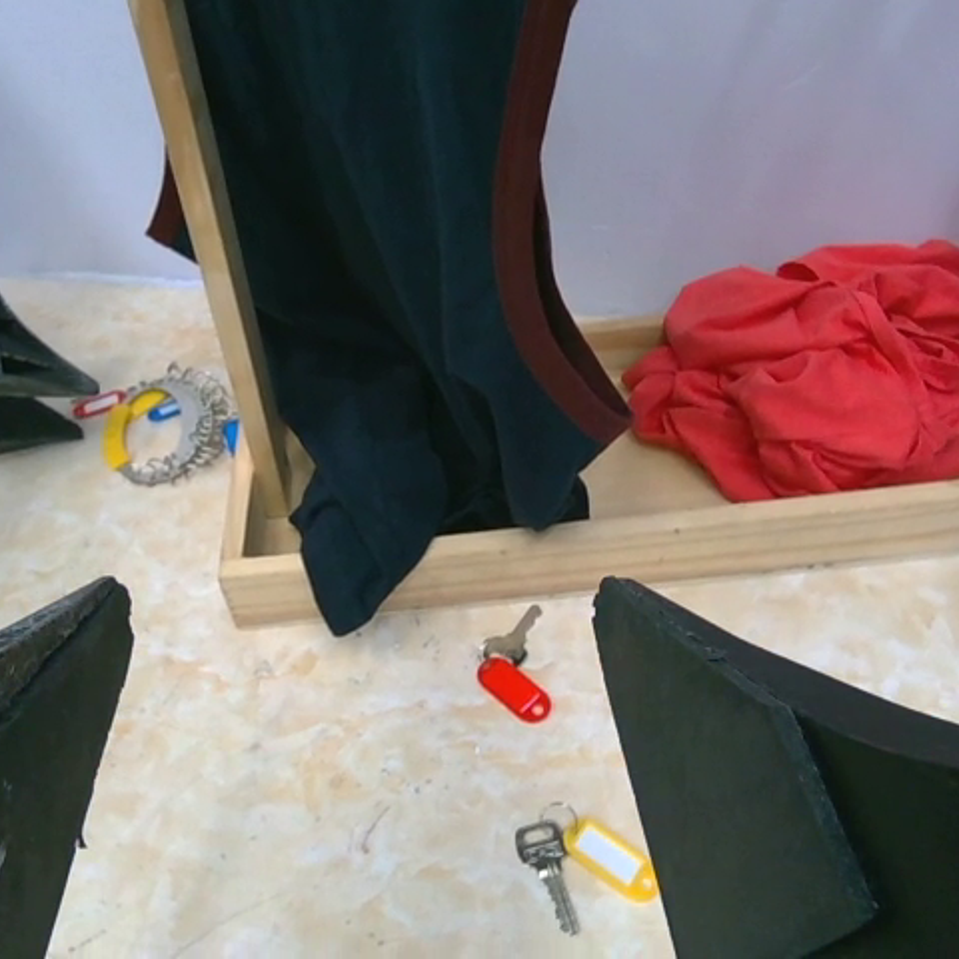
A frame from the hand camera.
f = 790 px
When handing tools across in bottom-to-top image order, which of the silver key at column 540, row 844 or the red tag at column 500, row 678 passes over last?
The red tag.

If the photo were rotated 90 degrees clockwise, which would be further left: the red tag at column 500, row 678 or the yellow tag at column 594, row 848?
The yellow tag.

From the camera's view, if the gripper moved a little rightward, would the space between it and the silver key at column 540, row 844 get larger or smaller?
Smaller.

